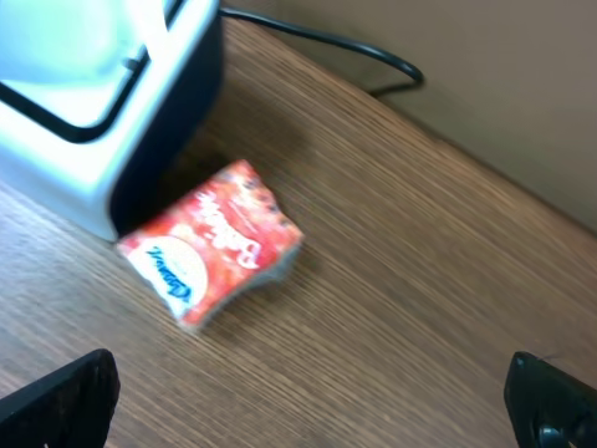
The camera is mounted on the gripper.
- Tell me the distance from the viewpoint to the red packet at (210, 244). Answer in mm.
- 179 millimetres.
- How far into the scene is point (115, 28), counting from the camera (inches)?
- 6.0 inches.
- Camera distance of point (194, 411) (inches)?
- 7.6 inches.
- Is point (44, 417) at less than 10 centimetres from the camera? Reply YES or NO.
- YES.
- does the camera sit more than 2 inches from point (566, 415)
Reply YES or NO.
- YES.
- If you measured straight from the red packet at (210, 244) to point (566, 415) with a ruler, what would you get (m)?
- 0.141 metres.
